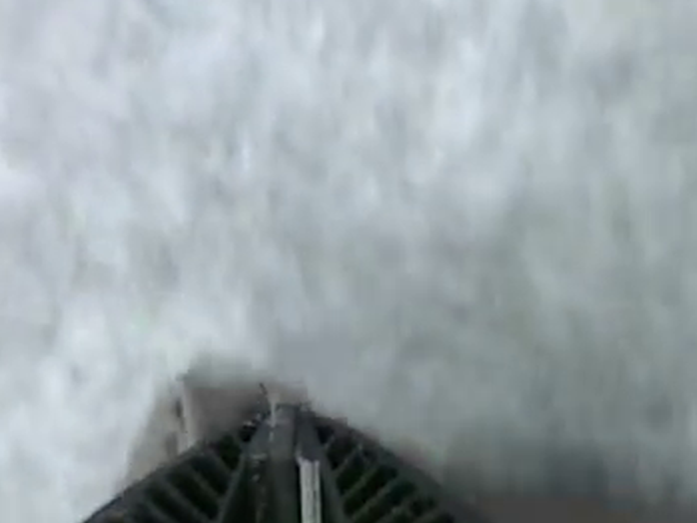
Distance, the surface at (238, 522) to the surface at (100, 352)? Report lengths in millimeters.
28 mm
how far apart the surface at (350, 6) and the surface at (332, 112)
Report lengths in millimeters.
I'd say 12 mm.
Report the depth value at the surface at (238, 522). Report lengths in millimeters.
It's roughly 108 mm from the lens.
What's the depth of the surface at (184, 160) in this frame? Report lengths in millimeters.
Somewhere near 108 mm.
